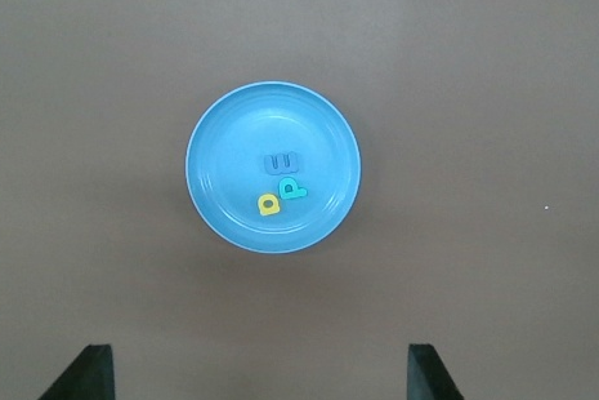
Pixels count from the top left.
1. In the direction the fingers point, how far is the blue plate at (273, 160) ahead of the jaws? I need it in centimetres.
42.6 centimetres.
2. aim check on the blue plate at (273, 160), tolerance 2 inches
Yes.
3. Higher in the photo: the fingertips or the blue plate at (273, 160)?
The blue plate at (273, 160).
